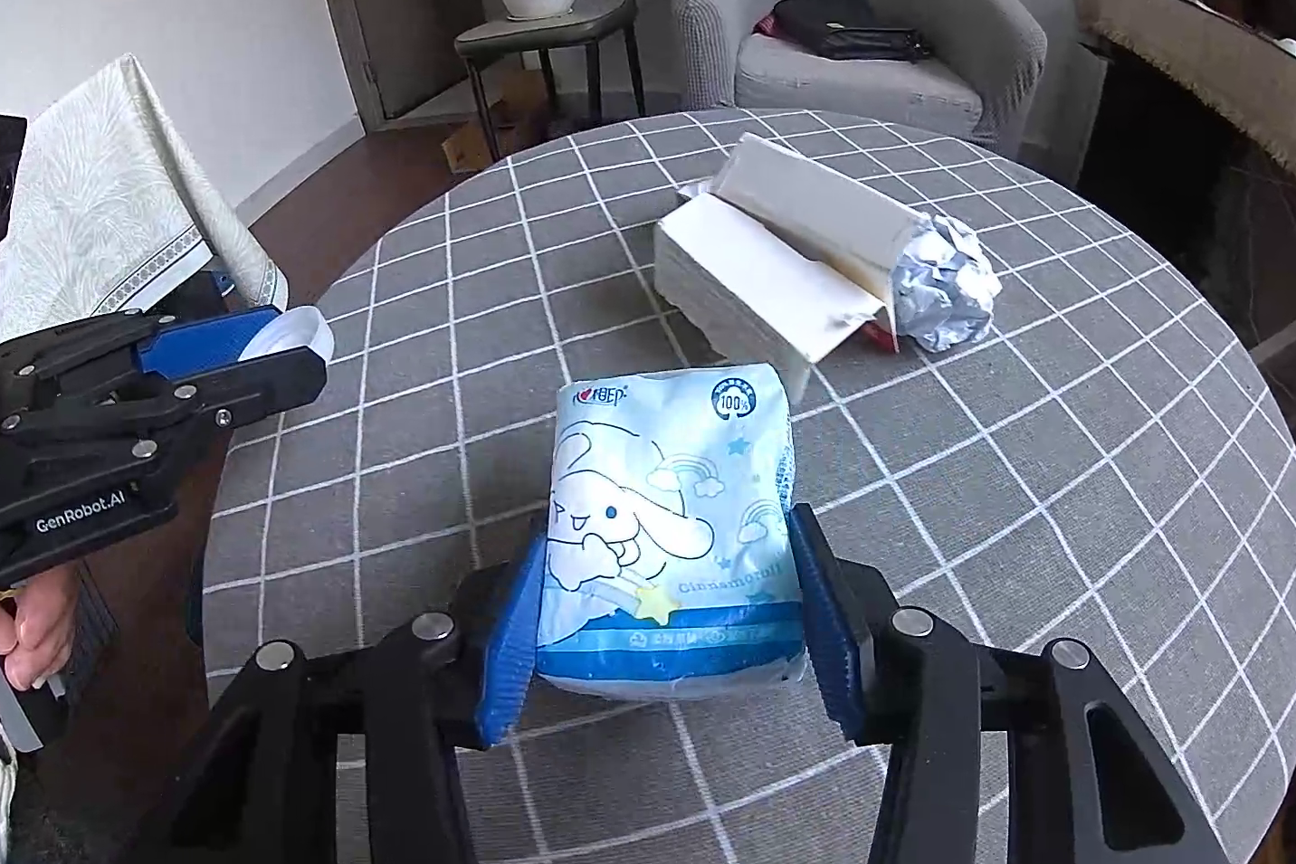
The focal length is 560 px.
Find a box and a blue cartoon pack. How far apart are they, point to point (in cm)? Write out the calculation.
Box: at (780, 259), depth ≈ 16.7 cm
Blue cartoon pack: at (670, 585), depth ≈ 9.6 cm
Offset in the image plane ≈ 8.1 cm
Depth offset = 16.7 - 9.6 = 7.1 cm
Straight-line distance = √(offset in the image plane² + depth offset²) = √(8.1² + 7.1²) = 10.8 cm
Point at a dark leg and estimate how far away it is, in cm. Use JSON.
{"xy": [634, 59], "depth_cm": 141.5}
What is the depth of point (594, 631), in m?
0.090
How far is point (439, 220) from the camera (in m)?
0.274
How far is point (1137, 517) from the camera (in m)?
0.130
